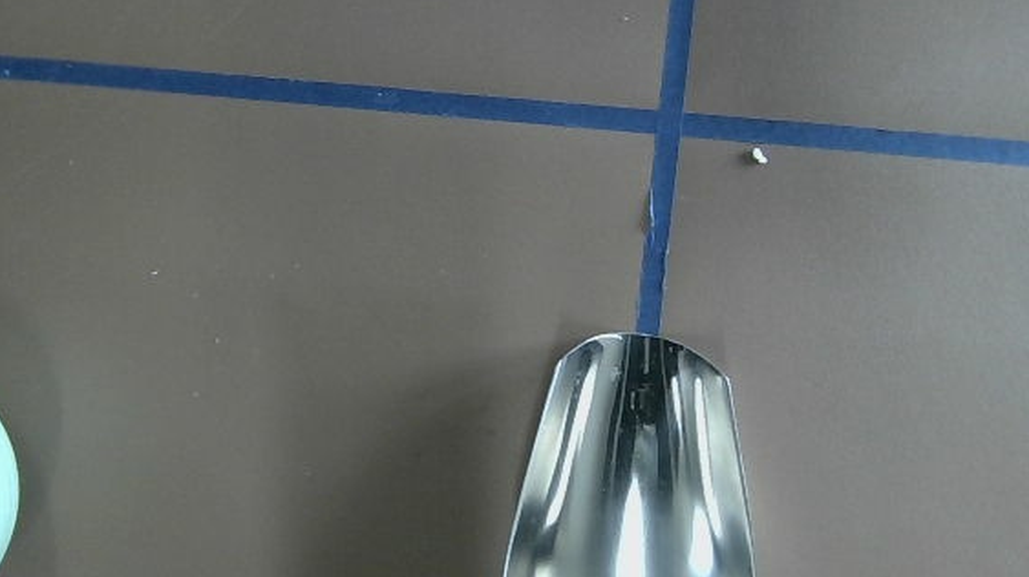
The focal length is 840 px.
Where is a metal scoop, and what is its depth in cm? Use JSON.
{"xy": [629, 563], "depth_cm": 33.9}
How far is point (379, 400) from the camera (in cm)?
36.6
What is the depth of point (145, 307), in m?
0.370
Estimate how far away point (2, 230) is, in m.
0.371
